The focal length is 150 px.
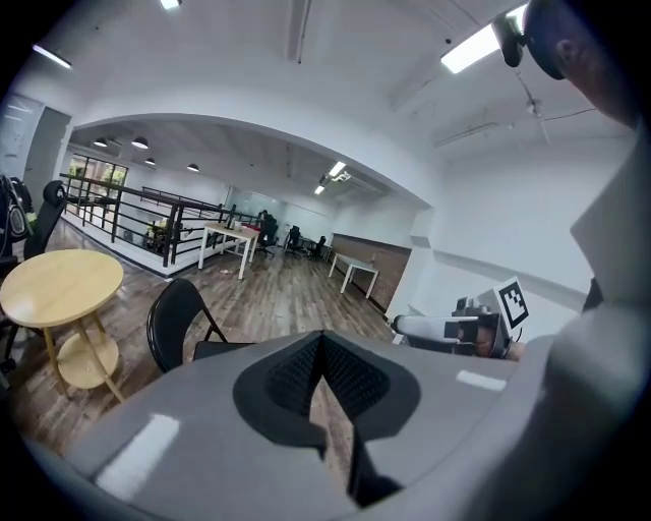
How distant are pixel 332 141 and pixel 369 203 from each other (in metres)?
3.447

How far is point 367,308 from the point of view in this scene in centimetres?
295.5

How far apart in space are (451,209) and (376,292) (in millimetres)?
2258

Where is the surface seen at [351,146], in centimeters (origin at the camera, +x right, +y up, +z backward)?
(38.6, 139.8, -167.7)

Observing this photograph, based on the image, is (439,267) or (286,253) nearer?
(439,267)

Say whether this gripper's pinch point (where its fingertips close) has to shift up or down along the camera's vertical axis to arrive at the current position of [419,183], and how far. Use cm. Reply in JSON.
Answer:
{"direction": "up", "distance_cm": 114.4}

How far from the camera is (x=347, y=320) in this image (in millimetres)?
2264

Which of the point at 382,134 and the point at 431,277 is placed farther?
the point at 431,277

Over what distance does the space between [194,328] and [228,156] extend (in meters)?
6.558

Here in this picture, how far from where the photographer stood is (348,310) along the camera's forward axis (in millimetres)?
2610

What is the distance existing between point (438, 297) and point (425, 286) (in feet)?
0.956

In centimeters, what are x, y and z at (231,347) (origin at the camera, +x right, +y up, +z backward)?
(-47.9, -48.9, -68.1)

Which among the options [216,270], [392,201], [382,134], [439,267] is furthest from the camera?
[392,201]

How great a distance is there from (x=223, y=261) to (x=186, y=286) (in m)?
2.745

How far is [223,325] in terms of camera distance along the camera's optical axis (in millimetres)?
1276

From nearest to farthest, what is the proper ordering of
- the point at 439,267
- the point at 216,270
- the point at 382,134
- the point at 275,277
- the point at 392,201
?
the point at 382,134 < the point at 439,267 < the point at 216,270 < the point at 275,277 < the point at 392,201

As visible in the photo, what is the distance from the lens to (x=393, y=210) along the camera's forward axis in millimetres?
3515

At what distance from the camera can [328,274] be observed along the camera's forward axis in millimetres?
4811

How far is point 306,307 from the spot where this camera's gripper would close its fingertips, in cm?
229.2

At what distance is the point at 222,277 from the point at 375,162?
2813 millimetres

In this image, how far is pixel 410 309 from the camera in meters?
1.364

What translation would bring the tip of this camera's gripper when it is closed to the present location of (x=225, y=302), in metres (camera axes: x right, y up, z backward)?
(-1.160, -0.508, -1.524)

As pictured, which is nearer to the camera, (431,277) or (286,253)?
(431,277)

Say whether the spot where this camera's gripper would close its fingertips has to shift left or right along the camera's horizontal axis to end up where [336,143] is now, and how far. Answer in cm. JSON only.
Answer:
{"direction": "right", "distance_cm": 17.9}

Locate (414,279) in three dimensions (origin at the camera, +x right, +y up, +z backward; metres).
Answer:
(1.547, -0.382, -2.293)

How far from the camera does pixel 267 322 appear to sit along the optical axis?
5.262 ft

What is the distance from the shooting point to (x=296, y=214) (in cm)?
587.7
